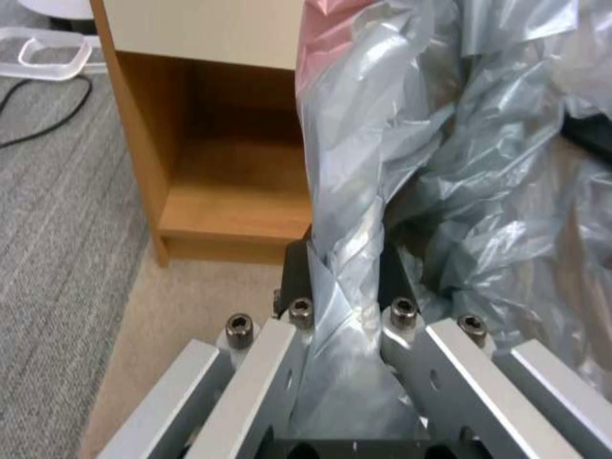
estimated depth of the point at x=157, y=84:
438 mm
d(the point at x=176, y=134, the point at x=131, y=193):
148 mm
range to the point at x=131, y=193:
593 mm
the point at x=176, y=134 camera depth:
530 mm
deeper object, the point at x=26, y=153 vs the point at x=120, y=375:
the point at x=26, y=153
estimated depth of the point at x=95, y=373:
412 mm
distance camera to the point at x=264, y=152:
592 mm
